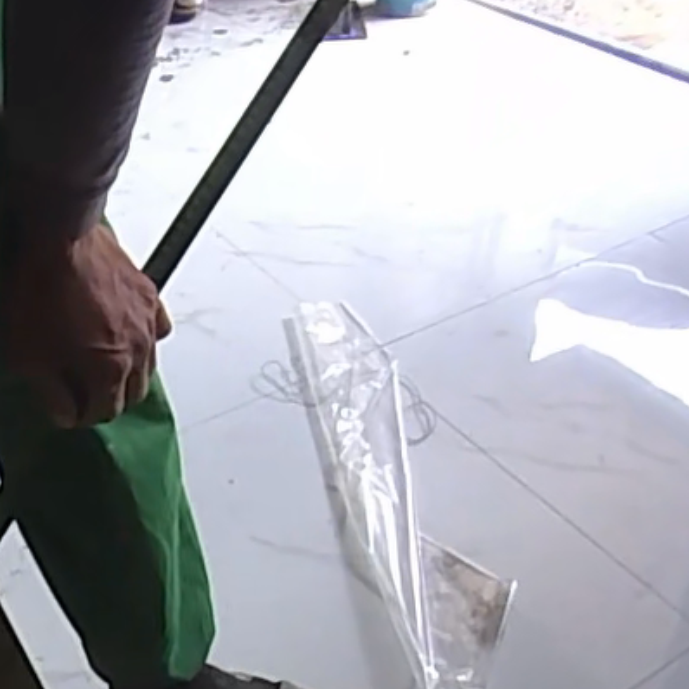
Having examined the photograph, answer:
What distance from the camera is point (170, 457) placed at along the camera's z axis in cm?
78.3

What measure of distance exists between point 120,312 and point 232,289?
91.3 cm

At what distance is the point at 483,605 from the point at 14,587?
0.509 meters

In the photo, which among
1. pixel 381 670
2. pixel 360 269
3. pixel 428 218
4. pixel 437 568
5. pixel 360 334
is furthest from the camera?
pixel 428 218

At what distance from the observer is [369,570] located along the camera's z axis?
109.6cm

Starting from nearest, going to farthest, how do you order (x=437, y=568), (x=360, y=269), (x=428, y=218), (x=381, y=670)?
(x=381, y=670), (x=437, y=568), (x=360, y=269), (x=428, y=218)

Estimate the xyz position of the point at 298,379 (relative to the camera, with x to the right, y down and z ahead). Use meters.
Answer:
(-0.066, 0.051, 1.394)

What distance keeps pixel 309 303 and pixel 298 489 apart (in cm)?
41.6

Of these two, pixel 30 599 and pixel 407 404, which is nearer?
pixel 30 599

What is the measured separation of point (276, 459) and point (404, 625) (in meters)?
0.310

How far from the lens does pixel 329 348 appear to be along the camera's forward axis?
145.3 centimetres

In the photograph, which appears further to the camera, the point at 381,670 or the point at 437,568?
the point at 437,568

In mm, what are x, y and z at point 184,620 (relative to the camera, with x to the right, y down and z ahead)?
(-137, 237, 828)

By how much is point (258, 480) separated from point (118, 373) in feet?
1.997

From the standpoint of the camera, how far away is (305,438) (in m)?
1.295

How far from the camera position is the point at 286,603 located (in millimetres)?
1079

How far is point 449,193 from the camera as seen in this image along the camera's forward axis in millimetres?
2449

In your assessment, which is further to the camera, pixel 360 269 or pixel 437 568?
pixel 360 269

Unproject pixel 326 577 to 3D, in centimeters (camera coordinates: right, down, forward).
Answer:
(-2.1, 26.2, 109.5)

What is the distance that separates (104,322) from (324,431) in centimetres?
70.7

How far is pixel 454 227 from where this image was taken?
2.399 meters

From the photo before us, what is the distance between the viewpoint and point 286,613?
1.069 metres

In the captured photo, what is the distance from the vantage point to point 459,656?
101.5 cm
